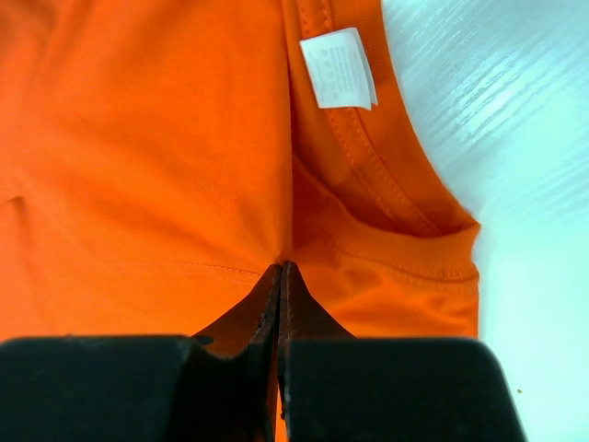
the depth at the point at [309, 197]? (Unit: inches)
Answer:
6.6 in
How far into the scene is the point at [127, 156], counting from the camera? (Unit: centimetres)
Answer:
17.1 cm
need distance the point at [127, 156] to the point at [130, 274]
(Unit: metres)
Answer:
0.080 m
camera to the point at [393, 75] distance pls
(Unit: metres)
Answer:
0.136 m
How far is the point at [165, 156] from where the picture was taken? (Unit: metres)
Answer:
0.169 m
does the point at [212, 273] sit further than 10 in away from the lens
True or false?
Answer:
false
